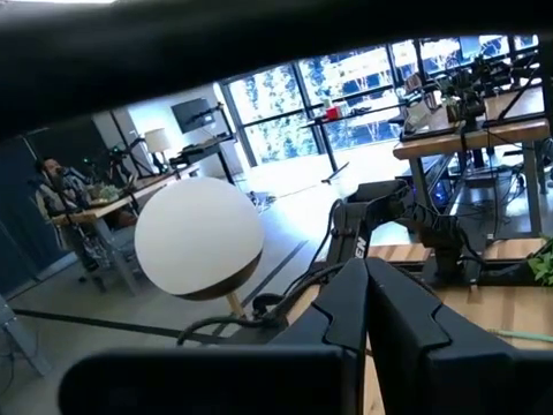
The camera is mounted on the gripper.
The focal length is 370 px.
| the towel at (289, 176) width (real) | not in view |
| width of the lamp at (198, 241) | 7.5 inches |
